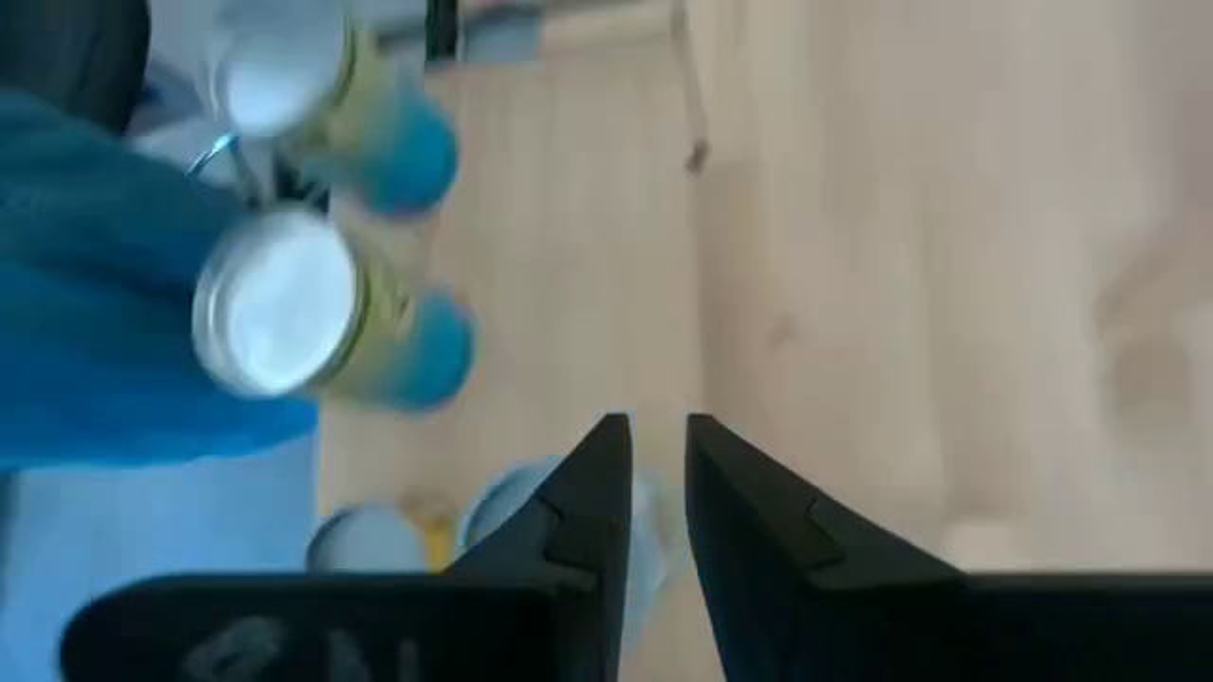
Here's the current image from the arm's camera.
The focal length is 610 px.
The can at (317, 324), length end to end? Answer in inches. ~4.3 in
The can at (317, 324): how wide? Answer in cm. ~5.7 cm
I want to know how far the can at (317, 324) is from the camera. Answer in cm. ~20.6 cm
